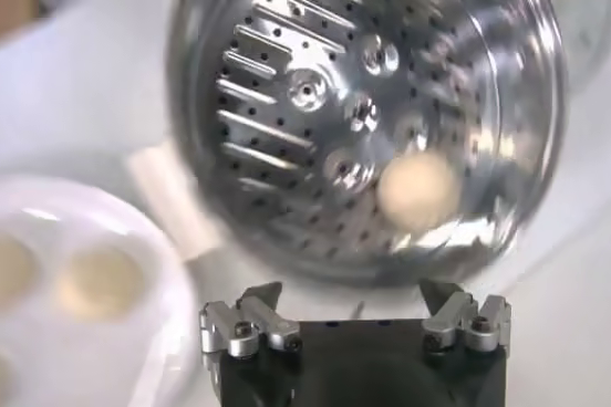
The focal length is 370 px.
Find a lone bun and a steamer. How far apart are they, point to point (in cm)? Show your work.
Lone bun: pixel (421, 186), depth ≈ 31.0 cm
Steamer: pixel (368, 133), depth ≈ 33.3 cm
Difference across the image ≈ 6.6 cm
Depth difference = 33.3 - 31.0 = 2.3 cm
Total distance = √(difference across the image² + depth difference²) = √(6.6² + 2.3²) = 7.0 cm
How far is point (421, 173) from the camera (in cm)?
31.5
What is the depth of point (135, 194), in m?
0.419
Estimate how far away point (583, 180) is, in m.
0.583
